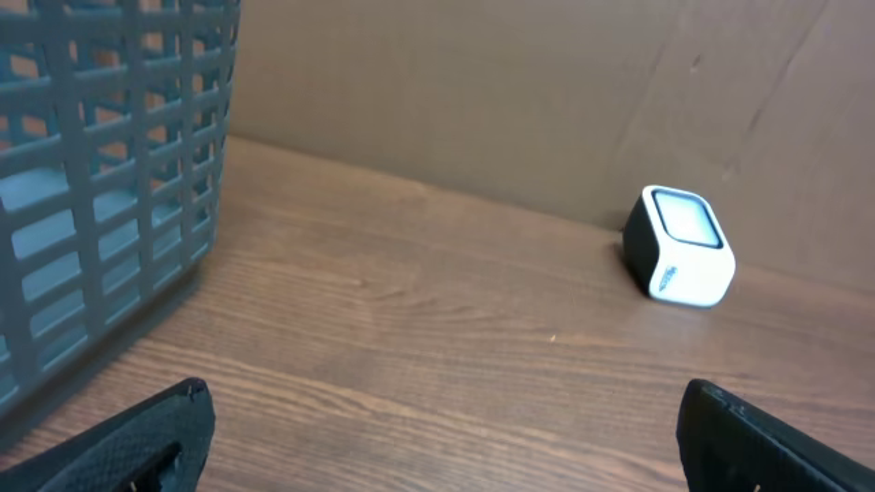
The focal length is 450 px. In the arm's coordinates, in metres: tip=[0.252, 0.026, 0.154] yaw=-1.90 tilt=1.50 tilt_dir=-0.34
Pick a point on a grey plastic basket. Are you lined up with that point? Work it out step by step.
Grey plastic basket: pixel (95, 178)
Spot straight below the gripper: below the picture
Offset right in the picture ≈ -0.150 m
Offset up in the picture ≈ 0.119 m
Picture right, in the arm's axes = (cos(yaw), sin(yaw)) = (cos(-1.90), sin(-1.90)) = (-0.323, -0.946)
Picture up, in the arm's axes = (-sin(yaw), cos(yaw)) = (0.946, -0.323)
Move = offset right × picture right + offset up × picture up = -0.150 × (-0.323, -0.946) + 0.119 × (0.946, -0.323) = (0.161, 0.103) m
Target = tip + move = (0.252, 0.026) + (0.161, 0.103) = (0.413, 0.129) m
Length of the move = √(0.161² + 0.103²) = 0.191 m
Lined up (within 0.02 m)? 0.191 ≥ 0.02, so no
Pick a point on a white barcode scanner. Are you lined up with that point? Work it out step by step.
White barcode scanner: pixel (680, 245)
Spot straight below the gripper: below the picture
Offset right in the picture ≈ 0.280 m
Offset up in the picture ≈ 0.338 m
Picture right, in the arm's axes = (cos(yaw), sin(yaw)) = (cos(-1.90), sin(-1.90)) = (-0.323, -0.946)
Picture up, in the arm's axes = (-sin(yaw), cos(yaw)) = (0.946, -0.323)
Move = offset right × picture right + offset up × picture up = 0.280 × (-0.323, -0.946) + 0.338 × (0.946, -0.323) = (0.229, -0.374) m
Target = tip + move = (0.252, 0.026) + (0.229, -0.374) = (0.481, -0.348) m
Length of the move = √(0.229² + (-0.374)²) = 0.439 m
Lined up (within 0.02 m)? 0.439 ≥ 0.02, so no
